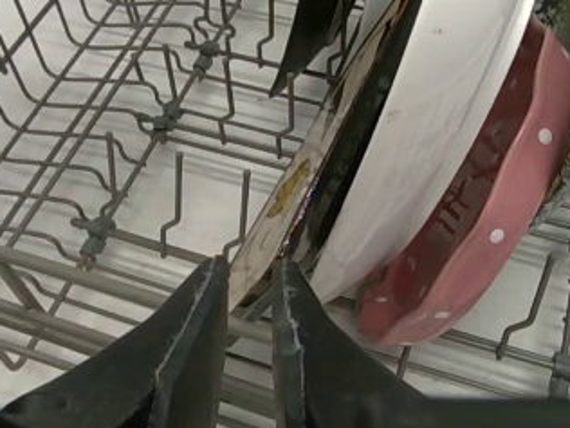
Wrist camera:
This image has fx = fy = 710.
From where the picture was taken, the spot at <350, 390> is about 8.2 cm away.
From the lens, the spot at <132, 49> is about 57.7 cm away.
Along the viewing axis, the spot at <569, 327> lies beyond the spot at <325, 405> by 36.4 cm.
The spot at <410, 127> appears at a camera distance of 22.0 cm.
